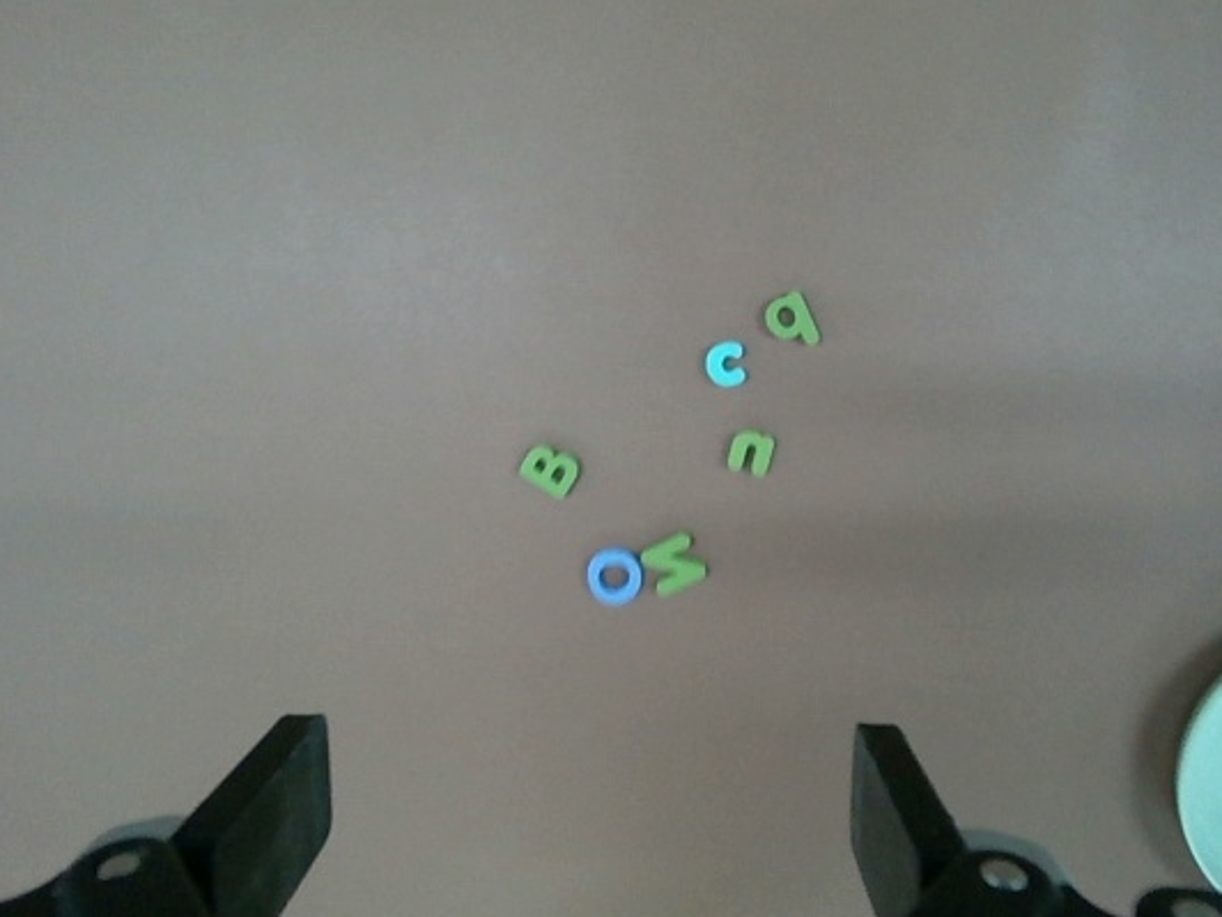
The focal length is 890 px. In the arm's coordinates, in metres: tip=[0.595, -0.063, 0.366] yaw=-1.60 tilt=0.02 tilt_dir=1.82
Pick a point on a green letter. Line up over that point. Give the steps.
Green letter: pixel (545, 467)
Where the gripper would land: (645, 476)
Error right in the image: about -0.059 m
Error up in the image: about 0.007 m
Image right, in the arm's axes = (cos(yaw), sin(yaw)) = (cos(-1.60), sin(-1.60)) = (-0.029, -1.000)
Image up, in the arm's axes = (-sin(yaw), cos(yaw)) = (1.000, -0.029)
Move = error right * image right + error up * image up = -0.059 * (-0.029, -1.000) + 0.007 * (1.000, -0.029) = (0.009, 0.059) m
New position = tip + move = (0.595, -0.063) + (0.009, 0.059) = (0.604, -0.004) m
Length of the move = sqrt(0.009^2 + 0.059^2) = 0.060 m
Already lined up (within 0.02 m)? 0.060 >= 0.02, so no
